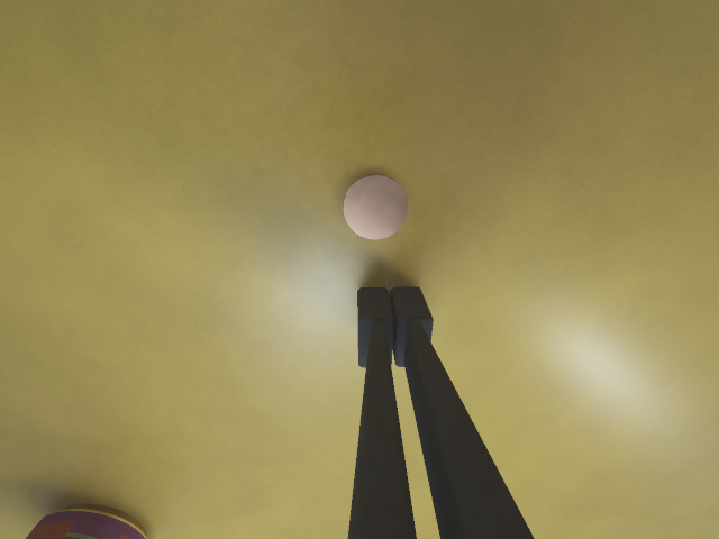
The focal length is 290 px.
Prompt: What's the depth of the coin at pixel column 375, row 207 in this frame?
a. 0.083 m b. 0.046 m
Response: a

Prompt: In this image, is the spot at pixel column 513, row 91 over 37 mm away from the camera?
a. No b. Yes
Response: b

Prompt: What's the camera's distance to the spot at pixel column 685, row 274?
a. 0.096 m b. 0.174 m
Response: a

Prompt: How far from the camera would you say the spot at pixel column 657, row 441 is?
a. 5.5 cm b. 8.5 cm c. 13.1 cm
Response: c

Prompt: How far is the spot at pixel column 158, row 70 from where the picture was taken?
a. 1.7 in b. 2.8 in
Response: b

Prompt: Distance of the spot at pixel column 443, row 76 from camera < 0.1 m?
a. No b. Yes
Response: b

